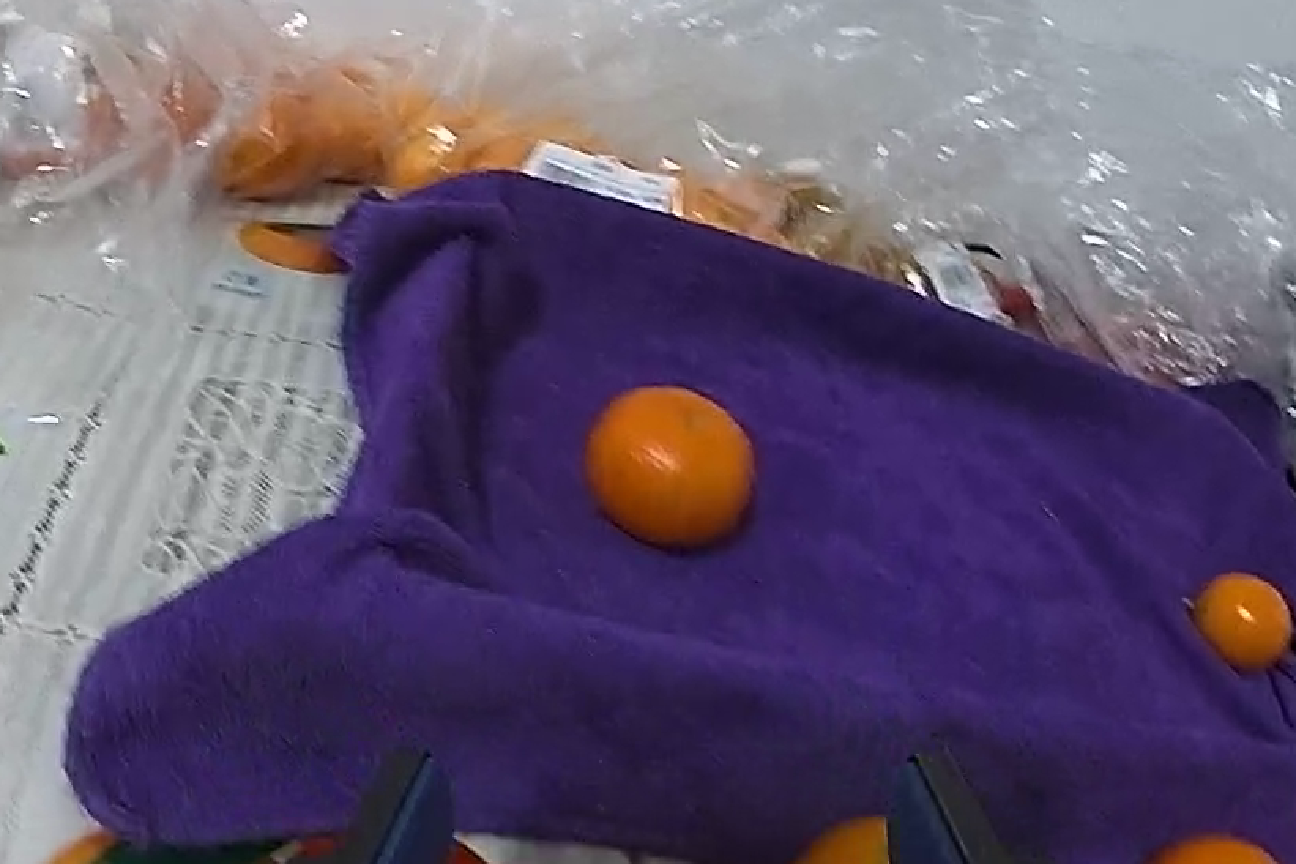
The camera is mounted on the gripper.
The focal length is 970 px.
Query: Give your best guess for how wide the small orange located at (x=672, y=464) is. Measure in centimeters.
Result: 4.0 cm
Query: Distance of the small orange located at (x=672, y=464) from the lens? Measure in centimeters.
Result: 22.2 cm
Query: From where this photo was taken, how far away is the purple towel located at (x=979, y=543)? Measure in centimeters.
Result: 28.7 cm
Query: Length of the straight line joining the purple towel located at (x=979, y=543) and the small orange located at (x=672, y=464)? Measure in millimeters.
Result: 116 mm
